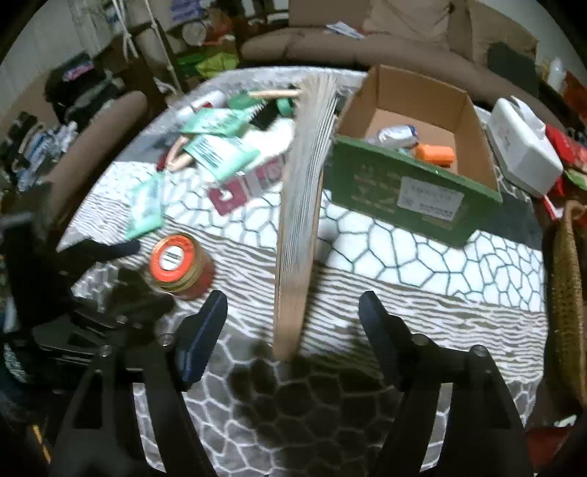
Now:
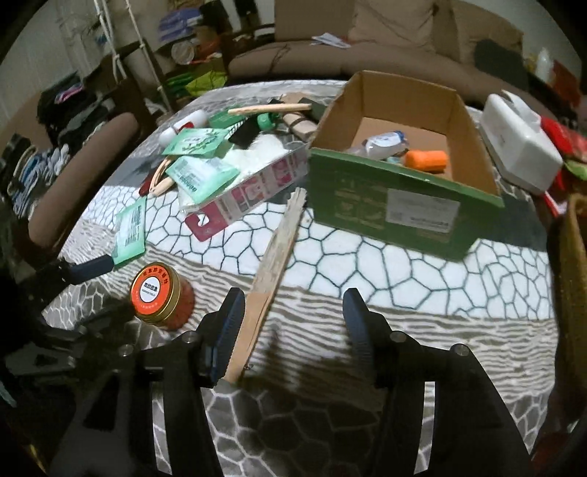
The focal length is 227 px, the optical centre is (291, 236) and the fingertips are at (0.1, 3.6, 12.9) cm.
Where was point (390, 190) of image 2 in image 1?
[404, 178]
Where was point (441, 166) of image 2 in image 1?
[448, 161]
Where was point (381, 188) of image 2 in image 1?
[396, 176]
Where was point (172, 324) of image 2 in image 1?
[191, 293]
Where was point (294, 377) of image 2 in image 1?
[309, 344]
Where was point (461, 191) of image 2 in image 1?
[465, 185]
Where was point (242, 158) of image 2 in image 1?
[262, 140]
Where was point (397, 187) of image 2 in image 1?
[410, 176]
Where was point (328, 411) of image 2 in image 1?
[340, 377]
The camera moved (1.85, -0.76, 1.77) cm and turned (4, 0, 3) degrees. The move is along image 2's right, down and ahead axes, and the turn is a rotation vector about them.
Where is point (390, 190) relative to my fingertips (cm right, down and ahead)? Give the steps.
Match in image 1: (404, 178)
Lens distortion: too large to triangulate
Depth by eye ≈ 15.5 cm
Right of the camera ≈ 7.3 cm
Down from the camera ≈ -3.4 cm
Offset = (right, down, depth) - fingertips = (7.3, -3.4, 15.5) - (0.1, 3.6, 12.9) = (7.2, -7.0, 2.6) cm
Between the fingers? no
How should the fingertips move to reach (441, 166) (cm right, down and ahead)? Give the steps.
Match in image 1: (448, 161)
Lens distortion: too large to triangulate
Depth by eye ≈ 23.7 cm
Right of the camera ≈ 19.3 cm
Down from the camera ≈ -9.0 cm
Offset = (right, down, depth) - fingertips = (19.3, -9.0, 23.7) - (0.1, 3.6, 12.9) = (19.2, -12.6, 10.8) cm
Between the fingers? no
